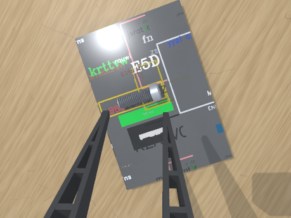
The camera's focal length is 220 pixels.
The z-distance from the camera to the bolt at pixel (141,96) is 0.227 metres.
